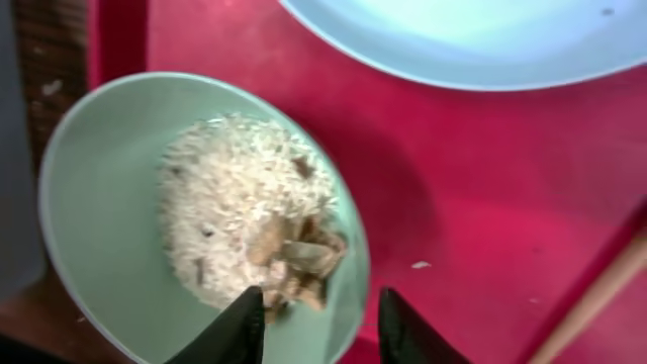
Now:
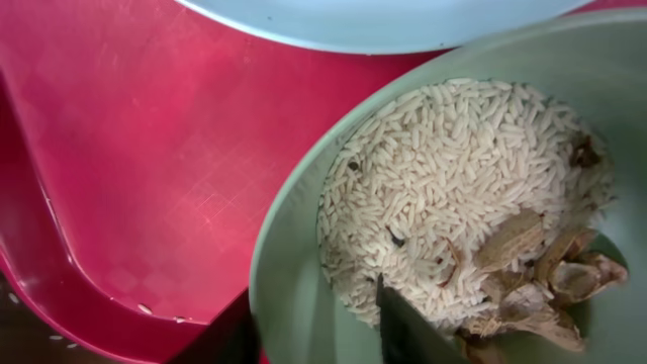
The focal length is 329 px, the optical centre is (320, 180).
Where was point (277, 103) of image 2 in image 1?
[349, 111]
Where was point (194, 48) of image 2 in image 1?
[296, 58]
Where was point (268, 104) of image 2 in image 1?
[342, 111]
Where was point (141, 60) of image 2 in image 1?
[253, 60]
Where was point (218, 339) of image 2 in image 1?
on the gripper
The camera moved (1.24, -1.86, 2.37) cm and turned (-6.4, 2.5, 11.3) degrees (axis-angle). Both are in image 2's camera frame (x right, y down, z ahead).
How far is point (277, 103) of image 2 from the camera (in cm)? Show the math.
In image 1: (349, 111)
Lens distortion: small
Corrected for the turn = (349, 111) rotated by (6.4, -2.5, -11.3) degrees = (317, 69)
Shift in x = 317 - 277 = 40 px
Pixels from centre = 317 - 320 = -3 px
Depth = (focal length · move right - pixels from centre · move ahead) / shift = (329 · 1.24 - (-3) · 2.37) / 40 = (407.96 - (-7.11)) / 40 = 415.07 / 40 = 10.4 cm
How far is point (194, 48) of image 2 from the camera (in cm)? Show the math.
In image 1: (296, 58)
Lens distortion: small
Corrected for the turn = (296, 58) rotated by (6.4, -2.5, -11.3) degrees = (252, 23)
Shift in x = 252 - 194 = 58 px
Pixels from centre = 252 - 320 = -68 px
Depth = (focal length · move right - pixels from centre · move ahead) / shift = (329 · 1.24 - (-68) · 2.37) / 58 = (407.96 - (-161.16)) / 58 = 569.12 / 58 = 9.8 cm
